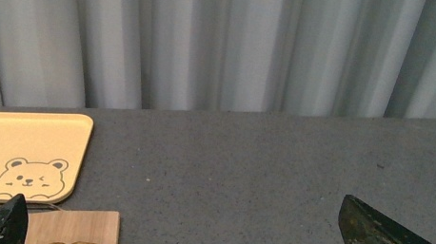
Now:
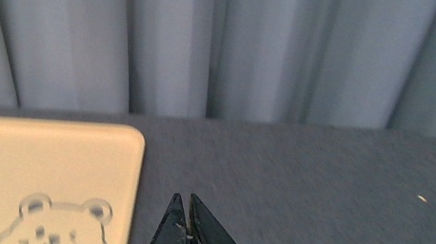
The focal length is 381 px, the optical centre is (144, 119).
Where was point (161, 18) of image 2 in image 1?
[101, 38]
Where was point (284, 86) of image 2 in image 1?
[192, 83]
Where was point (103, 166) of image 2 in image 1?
[64, 140]
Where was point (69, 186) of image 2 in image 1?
[40, 152]
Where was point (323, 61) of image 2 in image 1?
[216, 64]
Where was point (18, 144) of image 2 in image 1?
[3, 129]
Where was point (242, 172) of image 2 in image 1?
[160, 140]
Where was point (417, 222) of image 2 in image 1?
[267, 163]
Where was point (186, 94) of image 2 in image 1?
[123, 91]
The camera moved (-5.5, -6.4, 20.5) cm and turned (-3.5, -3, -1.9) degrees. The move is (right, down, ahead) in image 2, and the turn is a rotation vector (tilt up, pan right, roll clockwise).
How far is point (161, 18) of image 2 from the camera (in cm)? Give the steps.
In image 1: (101, 38)
Lens distortion: small
Without the rotation = (101, 38) rotated by (3.5, 3, 1.9) degrees = (124, 13)
Parallax in x = 124 − 161 = -37 px
Pixels from centre = 124 − 144 = -20 px
Depth = (focal length × move right − pixels from centre × move ahead) ÷ parallax = (381 × (-5.5) − (-20) × 20.5) ÷ (-37) = (-2095.5 − (-410)) ÷ (-37) = -1685.5 ÷ (-37) = 45.6 cm
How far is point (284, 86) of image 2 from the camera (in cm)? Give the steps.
In image 1: (192, 83)
Lens distortion: small
Without the rotation = (192, 83) rotated by (3.5, 3, 1.9) degrees = (214, 61)
Parallax in x = 214 − 284 = -70 px
Pixels from centre = 214 − 144 = 70 px
Depth = (focal length × move right − pixels from centre × move ahead) ÷ parallax = (381 × (-5.5) − 70 × 20.5) ÷ (-70) = (-2095.5 − 1435) ÷ (-70) = -3530.5 ÷ (-70) = 50.4 cm
